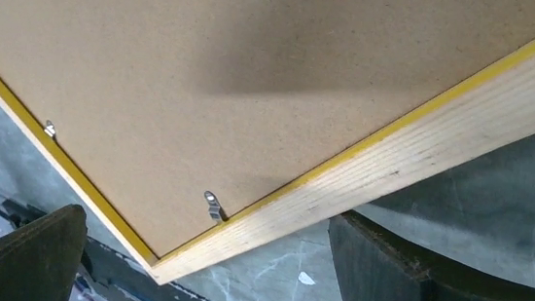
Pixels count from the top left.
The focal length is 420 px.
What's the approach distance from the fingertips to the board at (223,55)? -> 4.2 centimetres
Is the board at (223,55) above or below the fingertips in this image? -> above
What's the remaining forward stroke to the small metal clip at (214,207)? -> 3.6 centimetres
